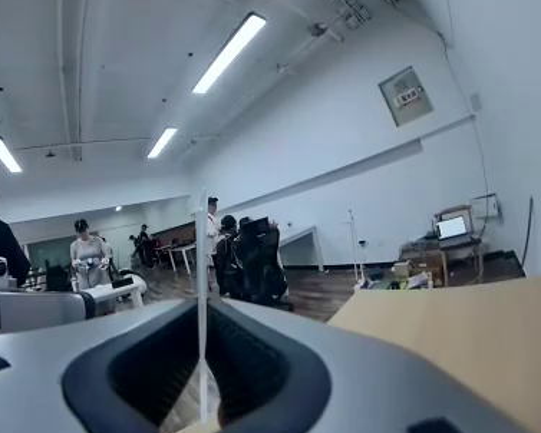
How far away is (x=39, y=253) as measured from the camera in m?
3.156

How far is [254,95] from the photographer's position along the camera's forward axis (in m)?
3.427

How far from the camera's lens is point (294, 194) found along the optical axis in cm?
377.9

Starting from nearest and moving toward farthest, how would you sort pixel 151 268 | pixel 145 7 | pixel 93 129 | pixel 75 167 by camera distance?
pixel 145 7
pixel 93 129
pixel 75 167
pixel 151 268

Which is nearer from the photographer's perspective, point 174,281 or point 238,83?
point 238,83

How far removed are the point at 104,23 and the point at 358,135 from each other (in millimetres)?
3313

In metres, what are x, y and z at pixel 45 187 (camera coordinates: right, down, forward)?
(-4.770, -0.556, 2.993)

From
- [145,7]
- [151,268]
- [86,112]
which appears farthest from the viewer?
[151,268]

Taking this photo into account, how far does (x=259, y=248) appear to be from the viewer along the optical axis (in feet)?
7.731

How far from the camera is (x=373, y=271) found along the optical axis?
2.834 meters

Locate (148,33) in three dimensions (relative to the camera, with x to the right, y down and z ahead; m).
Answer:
(-1.270, -2.157, 1.727)

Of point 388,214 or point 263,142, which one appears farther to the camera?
point 263,142

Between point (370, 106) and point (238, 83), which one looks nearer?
point (370, 106)

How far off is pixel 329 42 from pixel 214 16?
1.621 metres

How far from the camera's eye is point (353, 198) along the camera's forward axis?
3.132 meters

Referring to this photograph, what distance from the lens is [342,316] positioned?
0.818 m

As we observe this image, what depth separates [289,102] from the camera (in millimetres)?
3279

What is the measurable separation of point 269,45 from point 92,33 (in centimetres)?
227.3

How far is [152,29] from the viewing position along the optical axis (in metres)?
1.696

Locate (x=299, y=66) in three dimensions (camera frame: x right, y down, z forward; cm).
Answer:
(56.0, -225.1, 297.7)

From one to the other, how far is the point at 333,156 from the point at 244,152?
1843 mm

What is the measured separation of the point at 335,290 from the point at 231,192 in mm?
2978

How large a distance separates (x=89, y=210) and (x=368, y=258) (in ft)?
17.987
